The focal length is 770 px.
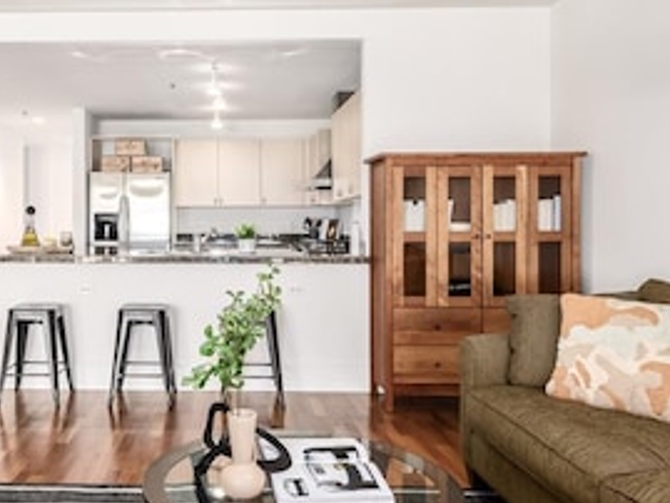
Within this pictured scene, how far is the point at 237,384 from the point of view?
2.12 m

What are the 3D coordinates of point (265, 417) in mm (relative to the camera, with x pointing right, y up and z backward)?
(-432, -984, -4645)

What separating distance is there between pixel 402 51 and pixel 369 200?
1036 mm

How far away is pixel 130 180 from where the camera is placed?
8318 mm

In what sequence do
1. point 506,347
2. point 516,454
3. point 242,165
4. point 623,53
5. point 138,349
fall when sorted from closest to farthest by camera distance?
point 516,454, point 506,347, point 623,53, point 138,349, point 242,165

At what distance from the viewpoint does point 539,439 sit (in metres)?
2.80

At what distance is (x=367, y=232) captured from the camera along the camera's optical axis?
5.54m

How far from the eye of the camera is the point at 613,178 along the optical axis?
473cm

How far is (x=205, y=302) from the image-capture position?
539cm

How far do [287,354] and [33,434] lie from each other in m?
1.94

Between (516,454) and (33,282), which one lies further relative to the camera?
(33,282)

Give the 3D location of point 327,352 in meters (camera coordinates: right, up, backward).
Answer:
(-0.08, -0.70, -5.48)

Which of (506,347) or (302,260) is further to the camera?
(302,260)

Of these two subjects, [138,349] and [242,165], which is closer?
[138,349]

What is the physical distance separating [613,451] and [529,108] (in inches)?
134

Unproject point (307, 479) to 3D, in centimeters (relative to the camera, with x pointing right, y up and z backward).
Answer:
(-9, -65, -225)

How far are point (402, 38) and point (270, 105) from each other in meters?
2.99

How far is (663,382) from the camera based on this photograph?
3.07m

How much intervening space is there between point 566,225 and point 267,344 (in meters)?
2.04

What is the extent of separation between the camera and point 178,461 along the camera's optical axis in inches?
93.5

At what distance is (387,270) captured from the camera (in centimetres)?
498

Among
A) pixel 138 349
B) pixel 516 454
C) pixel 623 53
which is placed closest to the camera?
pixel 516 454

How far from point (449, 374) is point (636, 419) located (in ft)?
6.71
